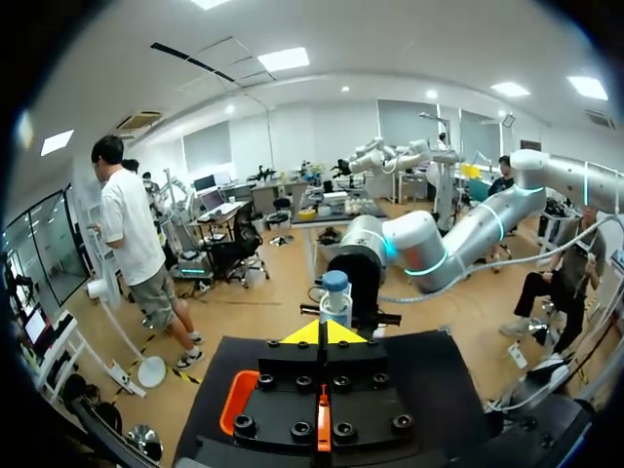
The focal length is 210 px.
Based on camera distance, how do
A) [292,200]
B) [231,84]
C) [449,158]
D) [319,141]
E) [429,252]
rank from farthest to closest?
[319,141], [292,200], [231,84], [449,158], [429,252]

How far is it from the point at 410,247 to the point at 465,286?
1.922m

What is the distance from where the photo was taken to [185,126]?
3452 millimetres

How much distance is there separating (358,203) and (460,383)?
140.6cm

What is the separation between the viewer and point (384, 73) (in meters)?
2.408

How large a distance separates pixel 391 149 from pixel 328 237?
1.271m

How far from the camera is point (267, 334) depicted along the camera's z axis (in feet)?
4.943

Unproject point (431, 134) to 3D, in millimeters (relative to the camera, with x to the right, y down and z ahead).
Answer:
(2748, -2751, 4123)

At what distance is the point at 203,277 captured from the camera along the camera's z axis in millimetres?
2153

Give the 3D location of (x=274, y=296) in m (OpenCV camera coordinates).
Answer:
(-0.461, 0.519, 1.949)

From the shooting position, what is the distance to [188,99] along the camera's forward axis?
90.74 inches

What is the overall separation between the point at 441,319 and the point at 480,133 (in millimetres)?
5543

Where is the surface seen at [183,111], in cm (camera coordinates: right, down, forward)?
(-262.6, -252.5, 267.9)

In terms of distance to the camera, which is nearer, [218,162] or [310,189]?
[310,189]

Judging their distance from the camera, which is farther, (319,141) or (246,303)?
(319,141)

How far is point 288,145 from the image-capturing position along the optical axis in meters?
4.440

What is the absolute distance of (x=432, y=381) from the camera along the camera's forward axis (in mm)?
360

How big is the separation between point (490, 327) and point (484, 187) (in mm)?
1427

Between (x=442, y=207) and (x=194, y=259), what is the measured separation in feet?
9.546

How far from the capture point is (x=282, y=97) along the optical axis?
3.393 metres

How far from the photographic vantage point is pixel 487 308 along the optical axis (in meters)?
1.375

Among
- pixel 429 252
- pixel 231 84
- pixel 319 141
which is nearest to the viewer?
pixel 429 252

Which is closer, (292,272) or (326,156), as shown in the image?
(292,272)
